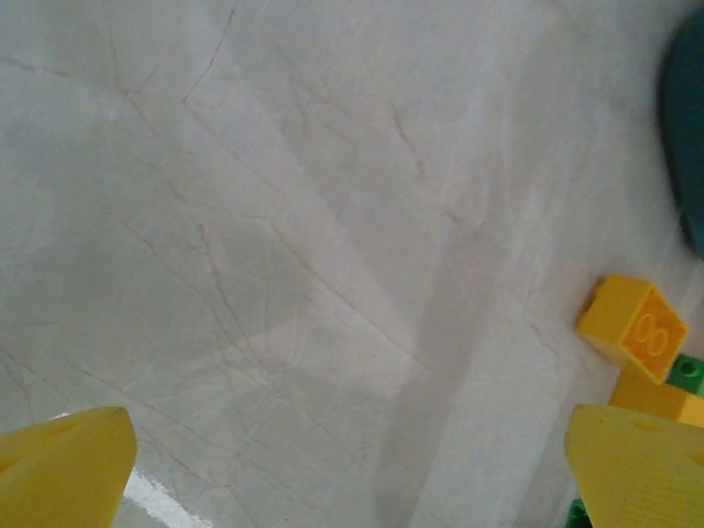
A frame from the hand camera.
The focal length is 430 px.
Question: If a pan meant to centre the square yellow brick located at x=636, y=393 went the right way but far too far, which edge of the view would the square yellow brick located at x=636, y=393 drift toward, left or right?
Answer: left

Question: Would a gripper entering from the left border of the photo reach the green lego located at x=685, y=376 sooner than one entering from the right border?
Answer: no

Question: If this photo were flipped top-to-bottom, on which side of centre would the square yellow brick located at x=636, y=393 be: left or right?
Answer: right

